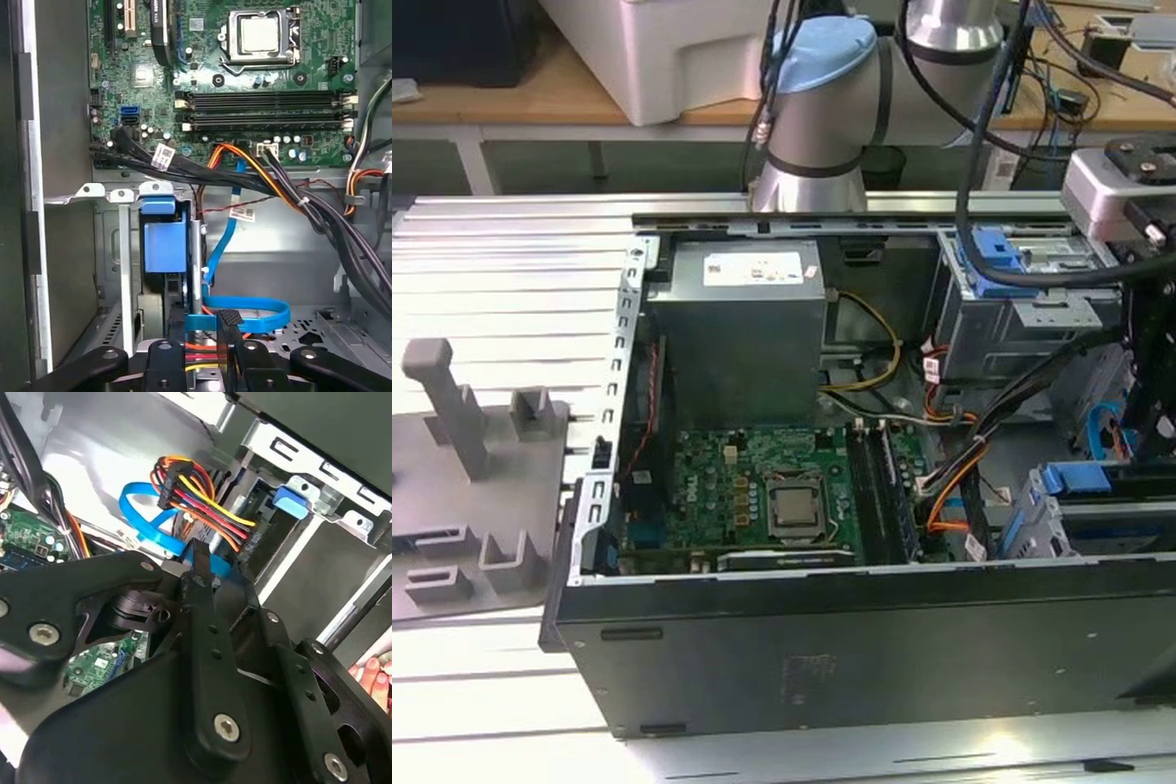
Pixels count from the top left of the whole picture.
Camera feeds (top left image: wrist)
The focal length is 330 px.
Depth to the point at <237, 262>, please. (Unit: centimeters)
33.1 centimeters.
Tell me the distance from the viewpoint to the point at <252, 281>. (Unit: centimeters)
33.2 centimeters.
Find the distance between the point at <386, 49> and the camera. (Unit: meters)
0.276 meters.
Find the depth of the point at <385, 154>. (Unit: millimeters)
316 millimeters.
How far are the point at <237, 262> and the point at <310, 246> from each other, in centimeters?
7.6 centimeters.
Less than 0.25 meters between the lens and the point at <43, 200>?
Yes.
